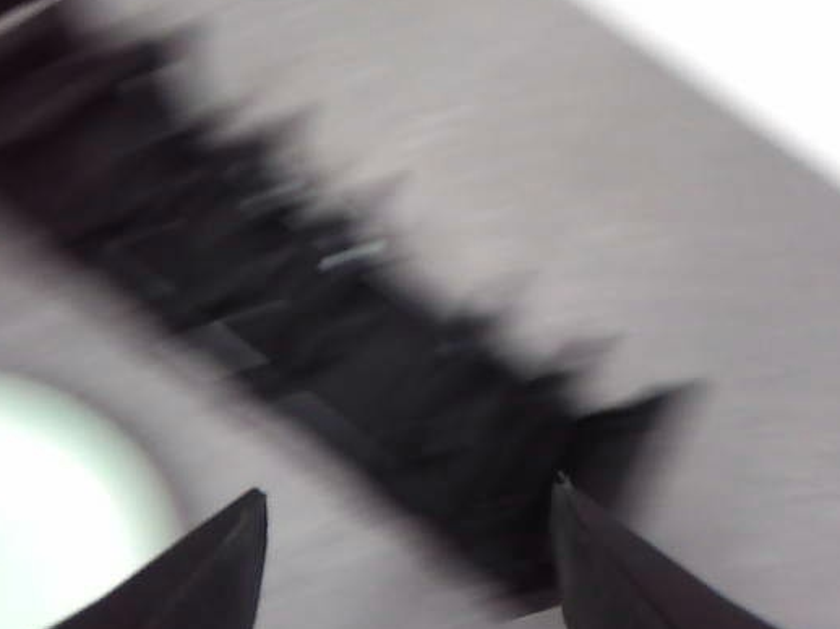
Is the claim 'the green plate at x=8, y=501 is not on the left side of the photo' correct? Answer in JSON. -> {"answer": "no"}
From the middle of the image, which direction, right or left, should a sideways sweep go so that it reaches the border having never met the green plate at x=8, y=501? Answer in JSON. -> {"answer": "right"}
